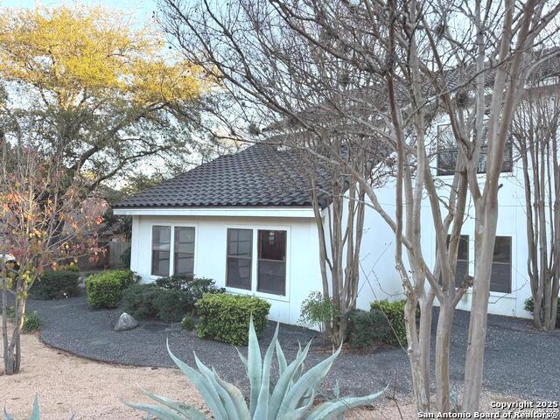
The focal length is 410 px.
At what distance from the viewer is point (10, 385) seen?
5148 mm

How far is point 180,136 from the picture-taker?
16328mm

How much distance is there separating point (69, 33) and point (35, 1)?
6.22 feet

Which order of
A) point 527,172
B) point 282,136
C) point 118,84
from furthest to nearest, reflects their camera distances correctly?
point 118,84, point 527,172, point 282,136

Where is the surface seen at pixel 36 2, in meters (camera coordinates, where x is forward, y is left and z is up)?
(14.39, 8.60, 7.33)

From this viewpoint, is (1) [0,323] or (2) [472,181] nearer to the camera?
(2) [472,181]

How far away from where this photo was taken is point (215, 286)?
32.3ft

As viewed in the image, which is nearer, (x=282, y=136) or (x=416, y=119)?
(x=416, y=119)

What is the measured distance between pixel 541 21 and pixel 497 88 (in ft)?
1.26

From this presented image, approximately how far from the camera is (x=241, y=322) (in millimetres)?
7262

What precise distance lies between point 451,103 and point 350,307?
17.7ft

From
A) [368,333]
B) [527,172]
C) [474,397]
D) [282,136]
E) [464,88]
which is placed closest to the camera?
[474,397]

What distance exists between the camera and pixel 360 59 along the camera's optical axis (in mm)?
2789

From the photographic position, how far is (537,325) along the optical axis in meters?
8.78

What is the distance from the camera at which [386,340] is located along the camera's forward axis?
7270 mm

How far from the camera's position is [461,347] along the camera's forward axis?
7.20 meters

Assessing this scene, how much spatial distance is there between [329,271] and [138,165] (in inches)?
411

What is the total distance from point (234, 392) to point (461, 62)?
2.55m

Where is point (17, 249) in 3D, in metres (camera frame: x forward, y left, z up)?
(5.55, 3.57, -0.54)

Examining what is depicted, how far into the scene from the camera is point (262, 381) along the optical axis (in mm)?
2719

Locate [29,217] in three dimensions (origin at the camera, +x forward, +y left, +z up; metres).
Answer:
(5.66, 3.48, -0.10)

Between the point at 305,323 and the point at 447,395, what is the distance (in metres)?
6.08

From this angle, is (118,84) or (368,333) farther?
(118,84)
